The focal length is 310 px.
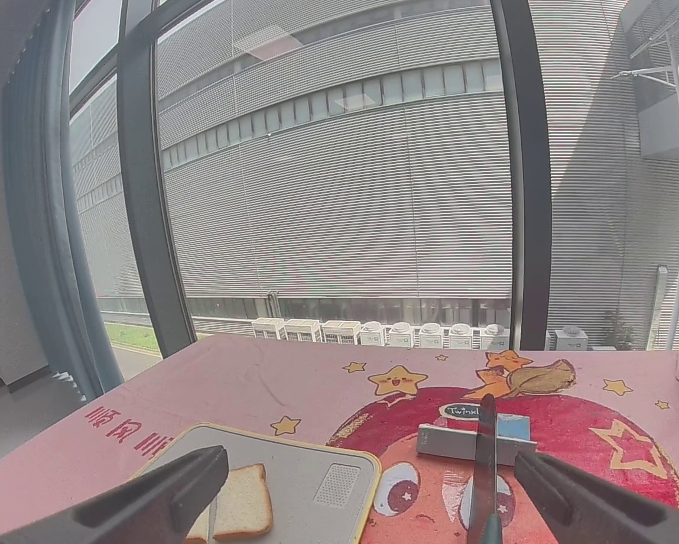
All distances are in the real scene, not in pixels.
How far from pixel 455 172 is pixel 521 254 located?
0.973ft

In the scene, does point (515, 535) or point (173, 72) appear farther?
point (173, 72)

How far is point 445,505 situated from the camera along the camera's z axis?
20.3 centimetres

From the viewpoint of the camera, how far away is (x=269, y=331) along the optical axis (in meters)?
1.219

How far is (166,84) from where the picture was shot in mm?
1183

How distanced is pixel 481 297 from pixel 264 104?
954mm

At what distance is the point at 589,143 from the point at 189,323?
1.673m

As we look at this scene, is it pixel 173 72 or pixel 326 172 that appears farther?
pixel 173 72

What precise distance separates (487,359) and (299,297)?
78.9cm

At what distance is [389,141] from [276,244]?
0.523 m

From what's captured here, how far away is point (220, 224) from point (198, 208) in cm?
14.1

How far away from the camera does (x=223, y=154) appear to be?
1.120 metres

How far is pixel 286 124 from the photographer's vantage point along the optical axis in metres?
0.984

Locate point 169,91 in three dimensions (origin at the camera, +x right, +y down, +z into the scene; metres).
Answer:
(-0.752, -0.796, 1.183)

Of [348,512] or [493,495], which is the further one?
[348,512]

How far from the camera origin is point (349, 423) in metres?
0.335

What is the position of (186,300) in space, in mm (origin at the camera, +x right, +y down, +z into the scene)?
(-734, 126, 1405)

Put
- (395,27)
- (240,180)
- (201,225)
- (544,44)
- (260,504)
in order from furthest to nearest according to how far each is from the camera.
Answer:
1. (201,225)
2. (240,180)
3. (395,27)
4. (544,44)
5. (260,504)

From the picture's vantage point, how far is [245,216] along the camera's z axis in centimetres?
113.9

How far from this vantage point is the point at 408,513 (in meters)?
0.203

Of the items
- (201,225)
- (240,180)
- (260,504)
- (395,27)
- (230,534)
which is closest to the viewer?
(230,534)

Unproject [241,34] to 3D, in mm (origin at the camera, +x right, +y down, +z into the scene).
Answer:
(-376, -884, 979)

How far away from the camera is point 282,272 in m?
1.126
